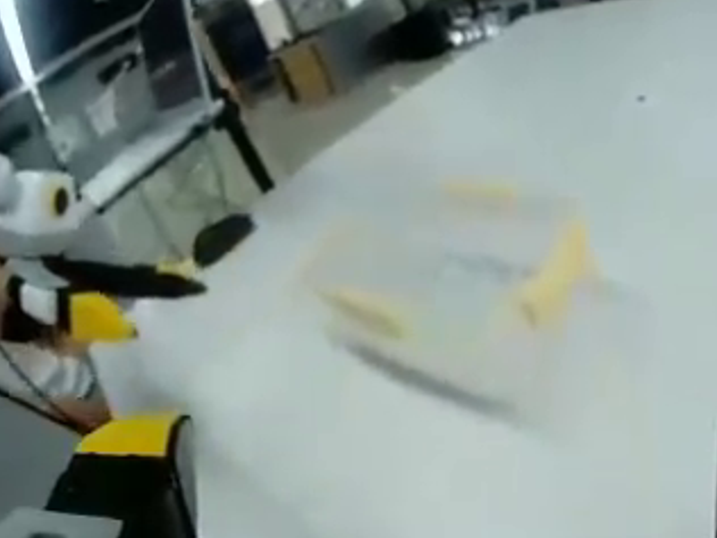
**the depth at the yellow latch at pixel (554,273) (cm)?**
Maybe 22.1 cm.

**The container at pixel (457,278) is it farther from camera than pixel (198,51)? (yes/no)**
no

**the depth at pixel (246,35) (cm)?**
It's 482.3 cm away.

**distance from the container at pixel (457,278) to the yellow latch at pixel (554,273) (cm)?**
approx 13.5 cm

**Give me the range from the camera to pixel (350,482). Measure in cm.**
I'd estimate 25.3 cm.

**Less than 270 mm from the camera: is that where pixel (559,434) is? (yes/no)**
yes

